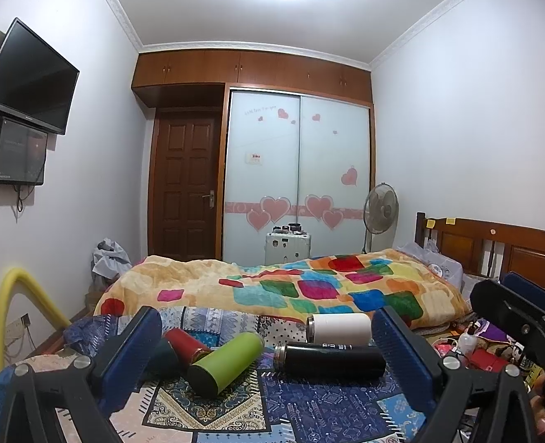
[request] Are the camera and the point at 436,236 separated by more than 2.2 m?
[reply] No
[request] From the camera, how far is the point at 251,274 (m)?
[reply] 1.27 m
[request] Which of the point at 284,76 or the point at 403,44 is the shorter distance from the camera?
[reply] The point at 403,44
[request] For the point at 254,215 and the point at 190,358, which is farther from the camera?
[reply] The point at 254,215
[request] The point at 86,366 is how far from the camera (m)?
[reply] 0.06 m
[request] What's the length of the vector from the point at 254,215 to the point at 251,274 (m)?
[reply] 1.15 m
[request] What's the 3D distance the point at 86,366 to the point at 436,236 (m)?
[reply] 1.90 m
